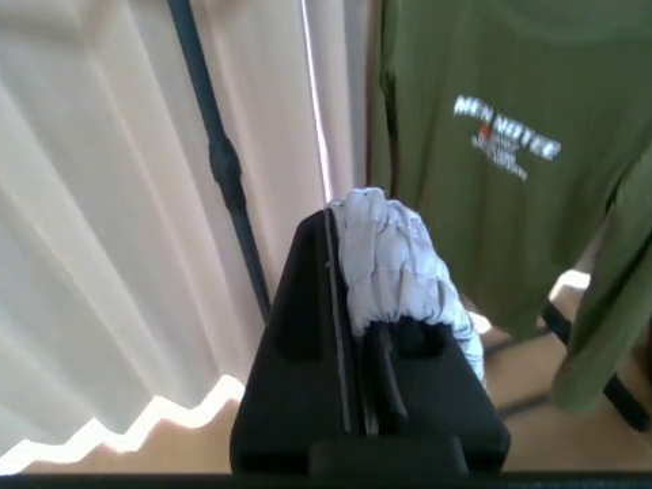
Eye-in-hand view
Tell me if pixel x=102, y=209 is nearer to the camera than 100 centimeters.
Yes
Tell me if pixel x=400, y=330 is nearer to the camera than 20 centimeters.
Yes
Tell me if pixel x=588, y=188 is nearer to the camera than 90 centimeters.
Yes
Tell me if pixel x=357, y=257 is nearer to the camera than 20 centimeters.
Yes
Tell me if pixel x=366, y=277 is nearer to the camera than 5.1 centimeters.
No
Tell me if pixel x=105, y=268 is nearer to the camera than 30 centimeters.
No
